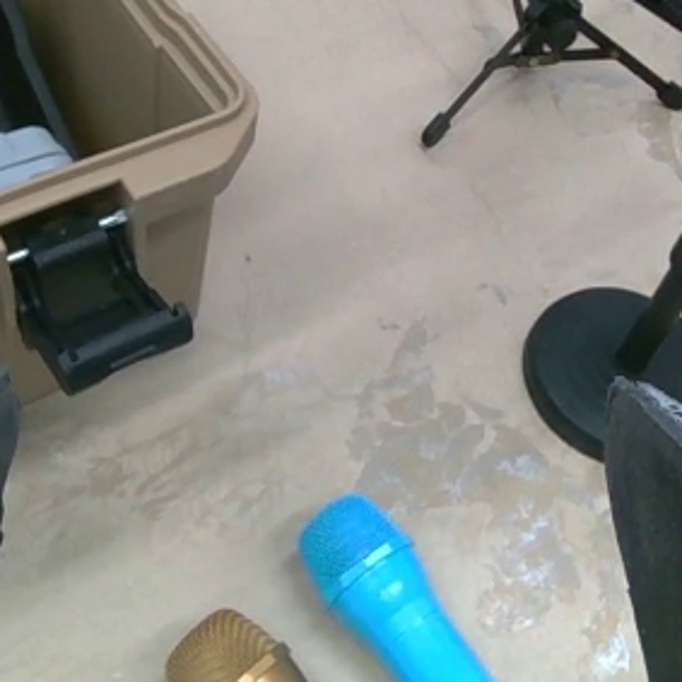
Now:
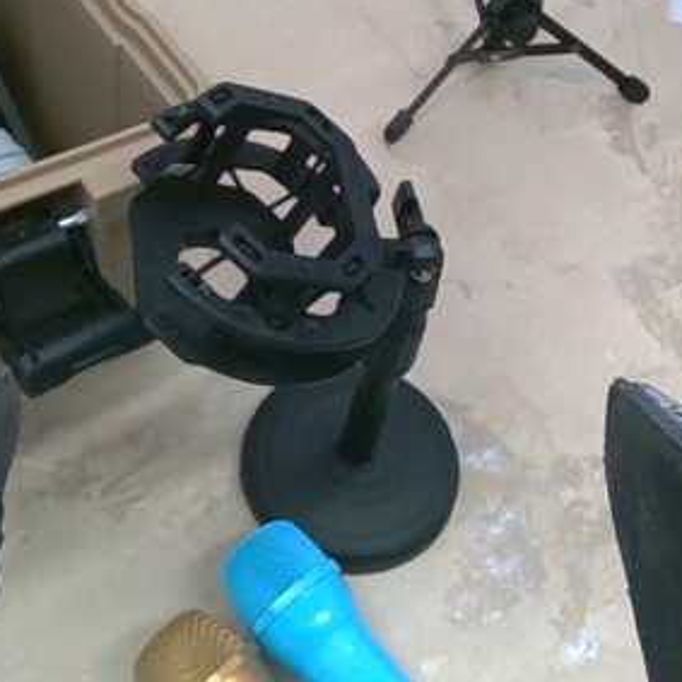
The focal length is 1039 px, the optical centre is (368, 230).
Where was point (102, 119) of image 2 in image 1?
[142, 119]
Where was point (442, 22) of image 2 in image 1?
[480, 27]
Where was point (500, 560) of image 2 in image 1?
[532, 567]
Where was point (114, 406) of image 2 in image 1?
[149, 404]
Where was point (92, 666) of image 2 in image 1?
[124, 663]
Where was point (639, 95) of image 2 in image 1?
[678, 101]
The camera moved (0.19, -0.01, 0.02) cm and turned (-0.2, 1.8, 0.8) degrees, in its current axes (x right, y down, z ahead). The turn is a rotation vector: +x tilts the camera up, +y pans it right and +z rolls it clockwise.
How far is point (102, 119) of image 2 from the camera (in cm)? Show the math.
Same point in image 1: (142, 119)
Lens distortion: small
Corrected for the turn = (142, 119) rotated by (0.2, -1.8, -0.8) degrees = (106, 118)
Shift in x = 106 - 102 = 4 px, too small to triangulate
Estimated depth ~ 50.1 cm
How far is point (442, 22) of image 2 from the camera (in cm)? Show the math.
Same point in image 1: (480, 27)
Lens distortion: small
Corrected for the turn = (480, 27) rotated by (0.2, -1.8, -0.8) degrees = (444, 23)
Shift in x = 444 - 442 = 2 px, too small to triangulate
Estimated depth ~ 75.5 cm
